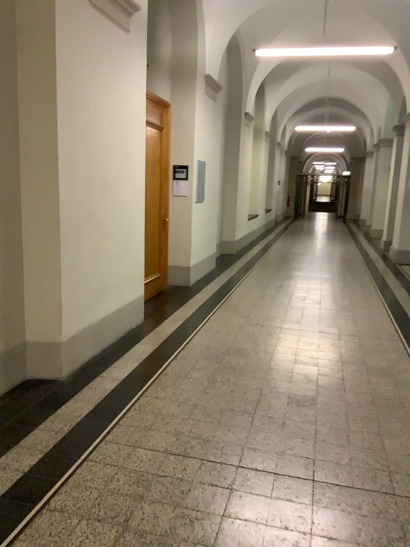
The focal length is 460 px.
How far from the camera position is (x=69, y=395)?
3294mm

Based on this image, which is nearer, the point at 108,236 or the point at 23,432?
the point at 23,432

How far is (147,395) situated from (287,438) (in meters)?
1.05

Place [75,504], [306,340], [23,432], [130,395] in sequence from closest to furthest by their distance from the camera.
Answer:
1. [75,504]
2. [23,432]
3. [130,395]
4. [306,340]

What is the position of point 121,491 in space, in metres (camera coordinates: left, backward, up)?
(0.41, -2.31, -1.07)

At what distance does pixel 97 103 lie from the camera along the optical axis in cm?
377

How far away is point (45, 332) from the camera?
3459mm

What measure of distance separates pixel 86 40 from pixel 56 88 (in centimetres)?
57

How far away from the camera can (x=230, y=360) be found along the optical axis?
4.06 m

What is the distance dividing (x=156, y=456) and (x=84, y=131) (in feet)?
7.99

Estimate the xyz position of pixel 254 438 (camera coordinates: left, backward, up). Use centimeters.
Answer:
(-30, -283, -100)

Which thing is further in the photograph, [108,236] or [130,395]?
[108,236]

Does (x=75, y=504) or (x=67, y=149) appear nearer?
(x=75, y=504)

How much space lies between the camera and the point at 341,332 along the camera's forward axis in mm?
4874

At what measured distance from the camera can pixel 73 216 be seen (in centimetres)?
355

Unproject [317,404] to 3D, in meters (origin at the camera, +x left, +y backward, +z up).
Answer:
(-0.80, -3.31, -0.93)

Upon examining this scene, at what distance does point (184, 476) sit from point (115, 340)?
7.11 feet

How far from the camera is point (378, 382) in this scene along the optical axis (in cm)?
370

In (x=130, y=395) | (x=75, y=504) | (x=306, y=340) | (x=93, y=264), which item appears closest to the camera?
(x=75, y=504)

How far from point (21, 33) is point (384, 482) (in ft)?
11.4

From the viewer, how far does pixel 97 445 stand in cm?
268

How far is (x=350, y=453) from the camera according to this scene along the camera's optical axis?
2697 millimetres

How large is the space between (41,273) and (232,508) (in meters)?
2.08
